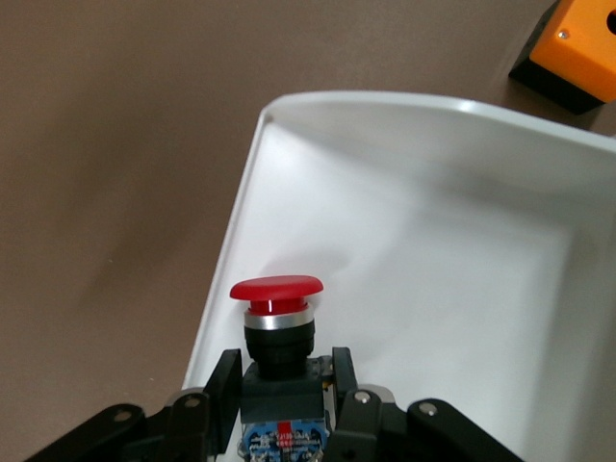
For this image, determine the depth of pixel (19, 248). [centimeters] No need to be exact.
33
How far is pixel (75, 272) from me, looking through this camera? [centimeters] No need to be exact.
33
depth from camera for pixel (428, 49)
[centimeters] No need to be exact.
34
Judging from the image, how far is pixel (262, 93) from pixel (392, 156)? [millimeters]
198
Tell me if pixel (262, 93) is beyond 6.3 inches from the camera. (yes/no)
yes
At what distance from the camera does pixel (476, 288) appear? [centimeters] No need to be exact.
18
